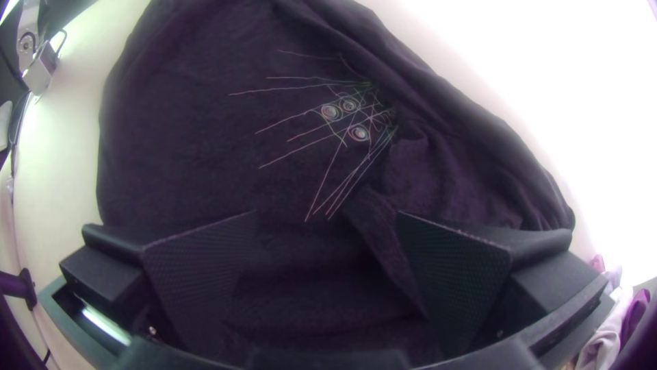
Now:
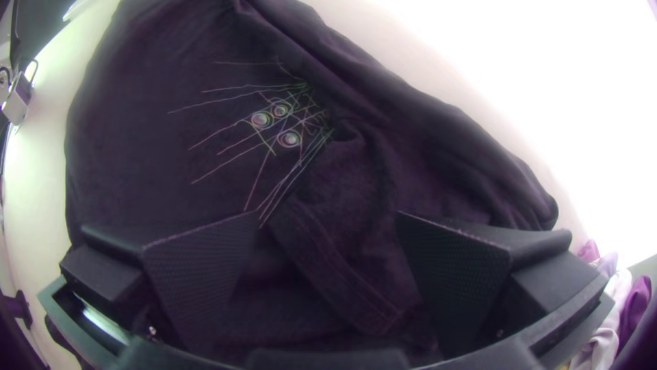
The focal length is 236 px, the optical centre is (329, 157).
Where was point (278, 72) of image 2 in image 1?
[344, 68]
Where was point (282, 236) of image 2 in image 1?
[359, 223]
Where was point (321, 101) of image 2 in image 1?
[386, 101]
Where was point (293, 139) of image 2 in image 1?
[363, 133]
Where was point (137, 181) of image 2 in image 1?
[194, 161]
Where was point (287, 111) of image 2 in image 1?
[355, 106]
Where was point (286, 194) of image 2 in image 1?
[357, 185]
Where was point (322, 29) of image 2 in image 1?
[386, 33]
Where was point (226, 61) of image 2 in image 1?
[289, 51]
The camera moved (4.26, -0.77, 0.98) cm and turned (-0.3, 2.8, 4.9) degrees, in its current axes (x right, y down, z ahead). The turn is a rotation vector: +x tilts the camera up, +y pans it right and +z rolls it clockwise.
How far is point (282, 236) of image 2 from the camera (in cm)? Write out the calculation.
Same point in image 1: (359, 223)
Lens distortion: small
With the camera's turn undone = (359, 223) rotated by (0.3, -2.8, -4.9) degrees = (353, 219)
Disparity in x = 353 - 282 = 71 px
Pixels from centre = 353 - 329 = 24 px
Depth = (focal length * move right - pixels from centre * move ahead) / disparity = (236 * 4.26 - 24 * 0.98) / 71 = (1005.36 - 23.52) / 71 = 981.84 / 71 = 13.8 cm
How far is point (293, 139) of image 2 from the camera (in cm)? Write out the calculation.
Same point in image 1: (363, 133)
Lens distortion: small
With the camera's turn undone = (363, 133) rotated by (0.3, -2.8, -4.9) degrees = (349, 130)
Disparity in x = 349 - 293 = 56 px
Pixels from centre = 349 - 329 = 20 px
Depth = (focal length * move right - pixels from centre * move ahead) / disparity = (236 * 4.26 - 20 * 0.98) / 56 = (1005.36 - 19.6) / 56 = 985.76 / 56 = 17.6 cm
